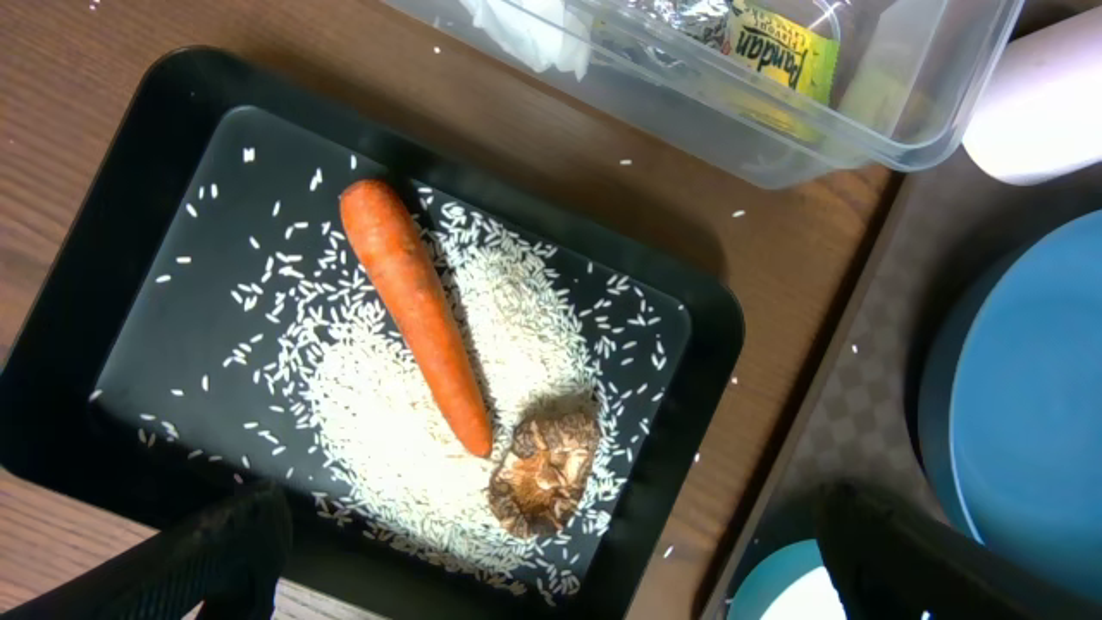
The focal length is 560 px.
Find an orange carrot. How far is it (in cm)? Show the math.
Position in the image: (381, 226)
Endpoints: (355, 183), (491, 436)
Apparent span = √((491 - 355)² + (436 - 183)²) = 287 px
Real span ≈ 12.8 cm
Distance from the camera = focal length × real span / apparent span = 560 × 12.8 / 287 = 25.0 cm
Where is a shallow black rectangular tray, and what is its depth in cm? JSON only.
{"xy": [66, 450], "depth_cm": 24.5}
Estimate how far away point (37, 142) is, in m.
0.26
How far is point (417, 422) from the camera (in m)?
0.27
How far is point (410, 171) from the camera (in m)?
0.26
